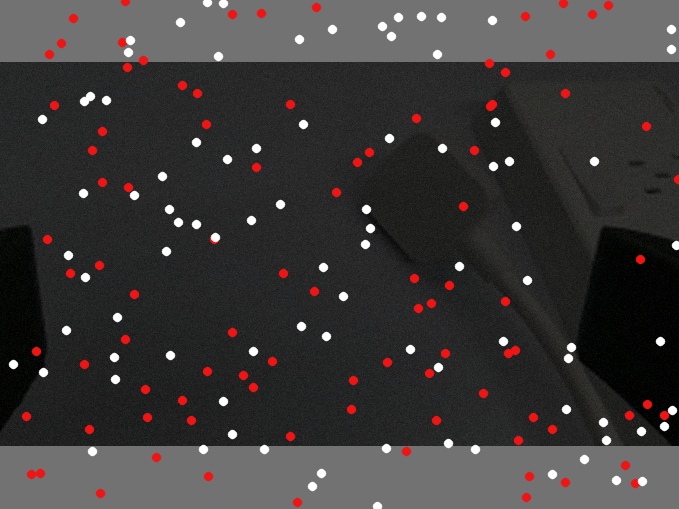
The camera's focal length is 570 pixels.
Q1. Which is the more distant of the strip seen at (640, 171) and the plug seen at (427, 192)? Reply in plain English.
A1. Measured from the camera, the farther of the strip seen at (640, 171) and the plug seen at (427, 192) is the strip.

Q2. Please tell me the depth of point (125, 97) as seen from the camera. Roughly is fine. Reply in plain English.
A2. Point (125, 97) lies at roughly 20 centimetres from the camera.

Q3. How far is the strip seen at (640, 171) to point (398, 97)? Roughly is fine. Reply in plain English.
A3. From the strip seen at (640, 171) to point (398, 97) it is 10 centimetres.

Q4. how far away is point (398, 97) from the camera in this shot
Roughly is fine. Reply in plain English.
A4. Point (398, 97) is at a depth of 25 centimetres.

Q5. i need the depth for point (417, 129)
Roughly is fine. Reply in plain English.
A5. The depth of point (417, 129) is 24 centimetres.

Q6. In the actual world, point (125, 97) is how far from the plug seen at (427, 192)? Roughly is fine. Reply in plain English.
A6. Between point (125, 97) and the plug seen at (427, 192), the distance is 11 centimetres.

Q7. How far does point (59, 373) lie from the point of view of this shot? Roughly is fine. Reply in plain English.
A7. From where the picture was taken, point (59, 373) is about 15 centimetres away.

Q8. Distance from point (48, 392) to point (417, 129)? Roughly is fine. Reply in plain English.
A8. The straight-line distance between point (417, 129) and point (48, 392) is 17 centimetres.

